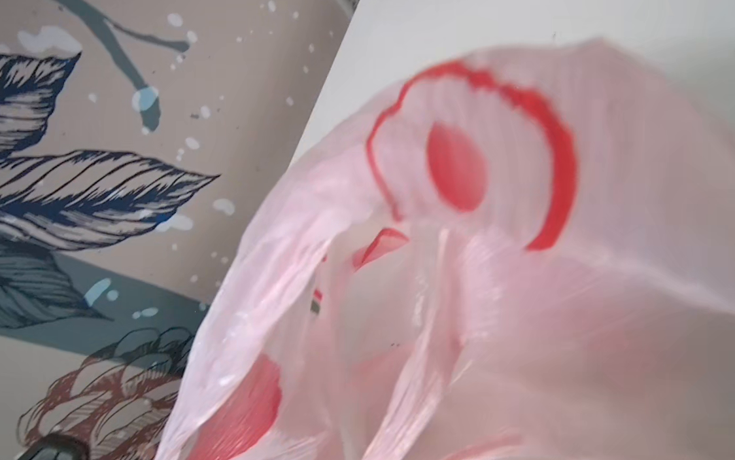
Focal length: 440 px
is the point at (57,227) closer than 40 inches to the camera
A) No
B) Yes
B)

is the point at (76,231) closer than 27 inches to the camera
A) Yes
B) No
A)

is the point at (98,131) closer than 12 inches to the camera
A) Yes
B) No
B)

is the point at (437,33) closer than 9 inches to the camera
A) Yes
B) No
B)

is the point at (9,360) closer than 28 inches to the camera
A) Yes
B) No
A)

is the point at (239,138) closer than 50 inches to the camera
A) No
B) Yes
B)

